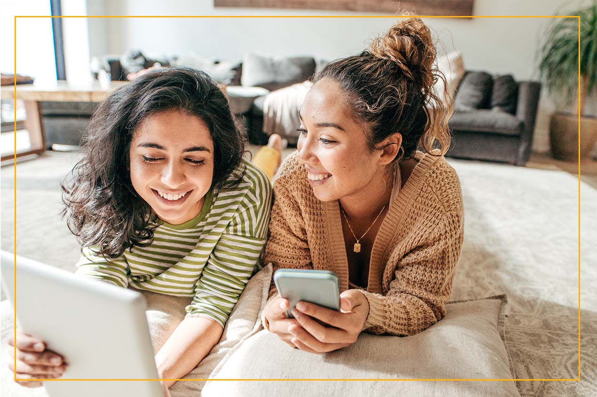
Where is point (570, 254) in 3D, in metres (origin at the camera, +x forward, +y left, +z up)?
(1.91, -1.09, -0.22)

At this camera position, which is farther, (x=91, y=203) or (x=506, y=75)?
(x=506, y=75)

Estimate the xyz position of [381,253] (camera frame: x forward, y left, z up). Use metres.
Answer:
(1.06, -0.18, -0.12)

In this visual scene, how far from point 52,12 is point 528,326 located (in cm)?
462

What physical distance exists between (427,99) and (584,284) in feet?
3.68

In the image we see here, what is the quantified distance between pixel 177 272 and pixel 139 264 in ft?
0.29

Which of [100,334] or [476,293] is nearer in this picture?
[100,334]

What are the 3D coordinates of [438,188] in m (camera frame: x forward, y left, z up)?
(1.00, -0.29, 0.02)

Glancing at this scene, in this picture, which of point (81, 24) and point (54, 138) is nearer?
point (54, 138)

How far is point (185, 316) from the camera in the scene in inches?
40.5

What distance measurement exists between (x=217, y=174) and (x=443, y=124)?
49cm

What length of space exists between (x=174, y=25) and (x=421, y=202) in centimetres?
421

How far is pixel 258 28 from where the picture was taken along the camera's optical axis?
14.8 feet

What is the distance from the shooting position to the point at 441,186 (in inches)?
39.6

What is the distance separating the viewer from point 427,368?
0.81 metres

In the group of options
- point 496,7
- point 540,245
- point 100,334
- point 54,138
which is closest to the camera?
point 100,334

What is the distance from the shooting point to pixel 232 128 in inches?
40.0

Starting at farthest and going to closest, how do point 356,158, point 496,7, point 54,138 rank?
1. point 496,7
2. point 54,138
3. point 356,158

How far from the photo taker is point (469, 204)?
8.10 feet

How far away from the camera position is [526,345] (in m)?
1.28

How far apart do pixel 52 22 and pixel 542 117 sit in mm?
4529

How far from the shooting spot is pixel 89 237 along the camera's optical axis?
3.31 feet

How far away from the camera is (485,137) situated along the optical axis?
3373mm
